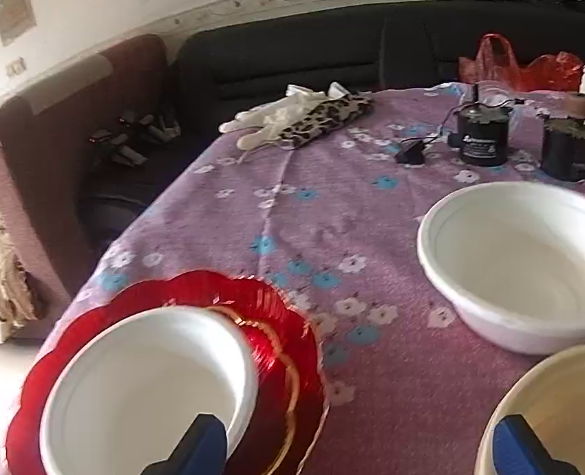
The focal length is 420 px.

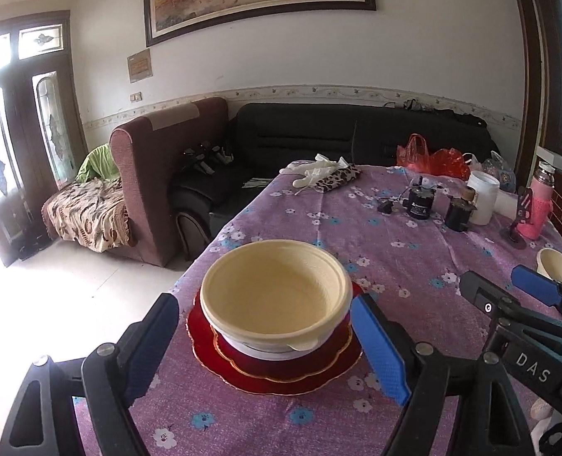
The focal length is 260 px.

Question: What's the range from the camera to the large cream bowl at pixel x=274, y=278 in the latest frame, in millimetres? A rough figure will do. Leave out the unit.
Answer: 300

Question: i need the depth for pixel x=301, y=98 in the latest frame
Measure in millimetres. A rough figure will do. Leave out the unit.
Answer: 1677

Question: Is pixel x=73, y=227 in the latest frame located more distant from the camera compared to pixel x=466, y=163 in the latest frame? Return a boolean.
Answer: True

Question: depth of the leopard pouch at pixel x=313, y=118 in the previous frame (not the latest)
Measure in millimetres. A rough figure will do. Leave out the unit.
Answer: 575

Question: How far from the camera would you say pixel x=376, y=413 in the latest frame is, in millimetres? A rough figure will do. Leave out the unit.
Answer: 199

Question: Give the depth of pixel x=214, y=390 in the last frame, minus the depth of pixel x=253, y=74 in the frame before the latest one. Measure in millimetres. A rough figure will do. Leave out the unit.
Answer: -1304

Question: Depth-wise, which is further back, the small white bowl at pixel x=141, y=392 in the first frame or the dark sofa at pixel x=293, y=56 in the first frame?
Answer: dark sofa

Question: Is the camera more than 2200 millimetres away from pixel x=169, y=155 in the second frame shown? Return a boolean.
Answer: False

